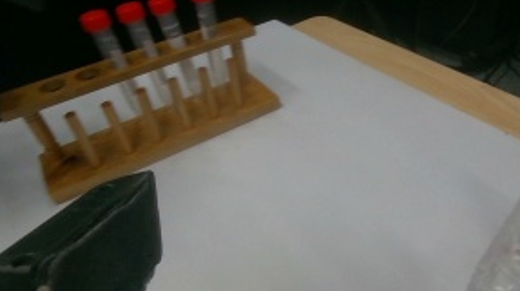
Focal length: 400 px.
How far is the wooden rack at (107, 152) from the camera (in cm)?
39.5
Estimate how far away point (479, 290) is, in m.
0.21
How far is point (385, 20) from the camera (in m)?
1.58
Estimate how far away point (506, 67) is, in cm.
166.2
